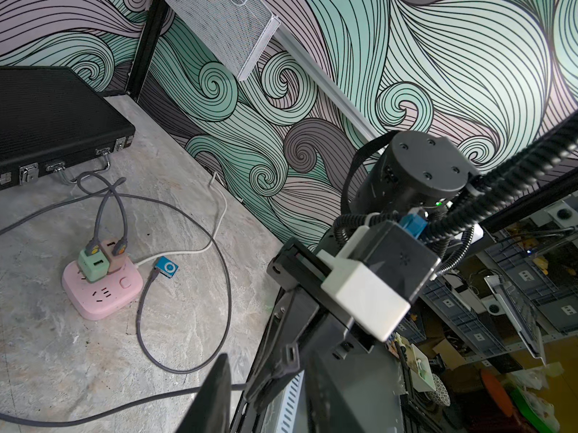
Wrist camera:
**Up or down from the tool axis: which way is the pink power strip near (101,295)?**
Move down.

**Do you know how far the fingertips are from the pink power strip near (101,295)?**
40.3 cm from the fingertips.

